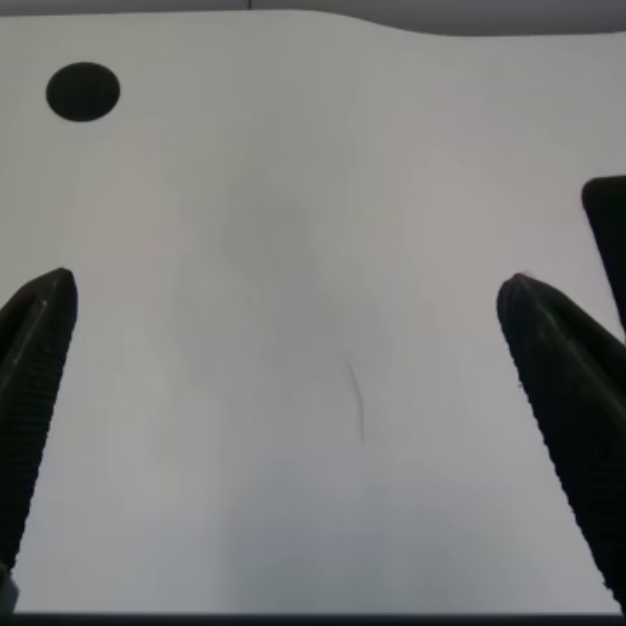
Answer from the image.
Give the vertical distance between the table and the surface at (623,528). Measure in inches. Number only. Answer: 11.7
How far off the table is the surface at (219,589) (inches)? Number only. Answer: 0.0
